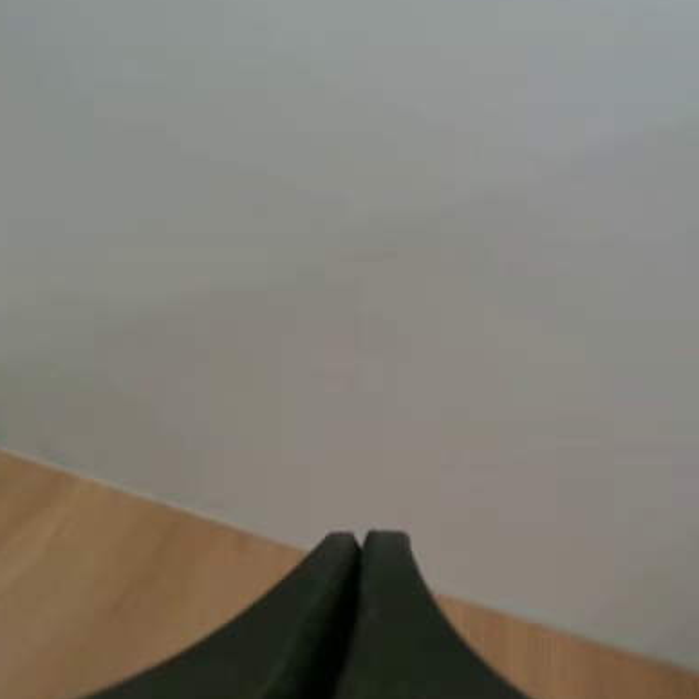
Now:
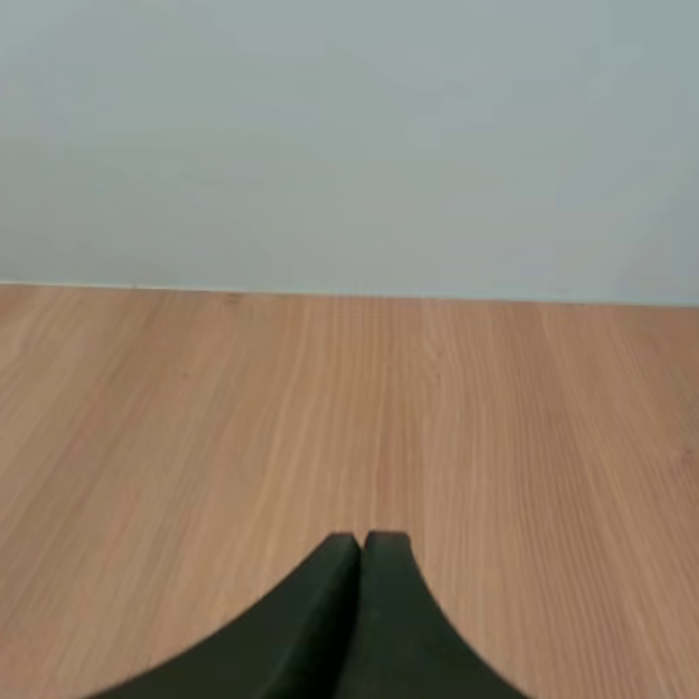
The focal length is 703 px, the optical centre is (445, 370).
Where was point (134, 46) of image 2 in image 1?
[231, 333]
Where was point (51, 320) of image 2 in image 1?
[78, 523]
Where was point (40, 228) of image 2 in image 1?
[98, 434]
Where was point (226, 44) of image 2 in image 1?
[307, 353]
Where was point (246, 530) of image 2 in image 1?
out of view
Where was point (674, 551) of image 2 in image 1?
out of view
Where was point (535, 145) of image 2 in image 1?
[542, 496]
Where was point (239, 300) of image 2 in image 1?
[247, 543]
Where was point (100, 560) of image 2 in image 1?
out of view
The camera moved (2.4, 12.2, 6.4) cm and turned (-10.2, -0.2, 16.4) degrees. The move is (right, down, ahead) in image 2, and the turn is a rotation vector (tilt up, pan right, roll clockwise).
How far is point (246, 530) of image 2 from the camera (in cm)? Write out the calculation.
Match in image 1: out of view, so can't triangulate
Depth ≈ 31.6 cm
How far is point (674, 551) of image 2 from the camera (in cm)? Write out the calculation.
Match in image 1: out of view, so can't triangulate
Depth ≈ 32.2 cm
